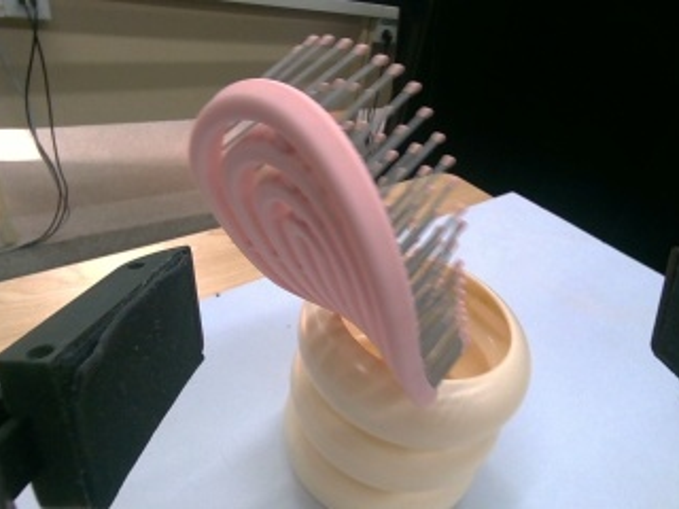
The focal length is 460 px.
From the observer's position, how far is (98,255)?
1.391 metres

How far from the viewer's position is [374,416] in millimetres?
171

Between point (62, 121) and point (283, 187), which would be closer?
point (283, 187)

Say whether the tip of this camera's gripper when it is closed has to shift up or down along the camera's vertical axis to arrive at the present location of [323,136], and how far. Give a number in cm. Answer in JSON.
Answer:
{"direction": "up", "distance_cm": 2.3}

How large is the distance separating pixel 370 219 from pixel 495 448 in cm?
23.0

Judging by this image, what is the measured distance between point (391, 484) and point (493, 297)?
0.308 feet

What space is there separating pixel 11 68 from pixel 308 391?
4.338ft

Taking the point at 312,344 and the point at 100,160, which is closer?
the point at 312,344

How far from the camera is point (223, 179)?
0.119 metres

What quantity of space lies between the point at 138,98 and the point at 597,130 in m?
1.216

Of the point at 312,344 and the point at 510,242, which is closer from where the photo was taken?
the point at 312,344

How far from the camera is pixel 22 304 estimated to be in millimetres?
322

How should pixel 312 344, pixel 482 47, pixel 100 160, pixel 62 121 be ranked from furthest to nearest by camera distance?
pixel 100 160
pixel 62 121
pixel 482 47
pixel 312 344

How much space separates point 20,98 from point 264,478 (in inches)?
52.09

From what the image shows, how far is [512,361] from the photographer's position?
0.182 metres

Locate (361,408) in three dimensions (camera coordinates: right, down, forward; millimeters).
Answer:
(9, 57, 172)

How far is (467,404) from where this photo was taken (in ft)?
0.551

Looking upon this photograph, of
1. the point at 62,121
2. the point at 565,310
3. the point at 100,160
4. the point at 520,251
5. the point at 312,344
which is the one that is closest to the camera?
the point at 312,344

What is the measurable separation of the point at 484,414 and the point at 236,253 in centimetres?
27.9

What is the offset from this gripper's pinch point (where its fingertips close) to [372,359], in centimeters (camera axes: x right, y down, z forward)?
(-0.7, 3.7, 6.0)

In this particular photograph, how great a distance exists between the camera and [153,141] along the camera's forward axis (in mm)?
2036

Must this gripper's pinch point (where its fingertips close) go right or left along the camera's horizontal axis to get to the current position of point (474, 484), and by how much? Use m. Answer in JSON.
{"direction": "right", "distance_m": 0.054}

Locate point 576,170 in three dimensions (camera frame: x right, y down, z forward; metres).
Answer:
(0.526, -0.186, 0.980)

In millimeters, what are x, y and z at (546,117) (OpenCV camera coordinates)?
(479, -317, 1027)

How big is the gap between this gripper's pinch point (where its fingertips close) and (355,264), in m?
0.022

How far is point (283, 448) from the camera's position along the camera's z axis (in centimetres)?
24.5

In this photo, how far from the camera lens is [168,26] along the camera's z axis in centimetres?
131.1
